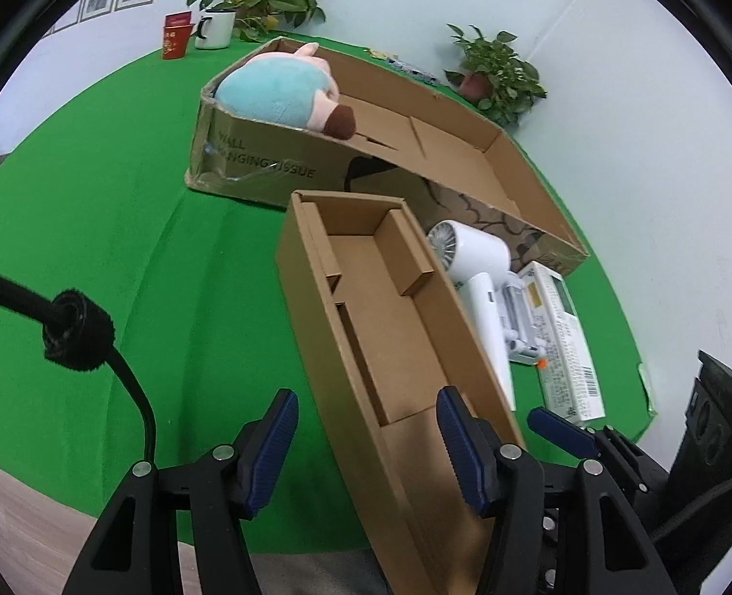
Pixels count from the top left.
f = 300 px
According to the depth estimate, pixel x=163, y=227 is 17.8 centimetres from the camera.
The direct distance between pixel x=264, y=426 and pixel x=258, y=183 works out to 18.4 centimetres.
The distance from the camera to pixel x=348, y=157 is 19.5 centimetres.
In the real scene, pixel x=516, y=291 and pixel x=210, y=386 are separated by 27.4 centimetres, point to point.
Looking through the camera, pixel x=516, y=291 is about 27.1 centimetres away.
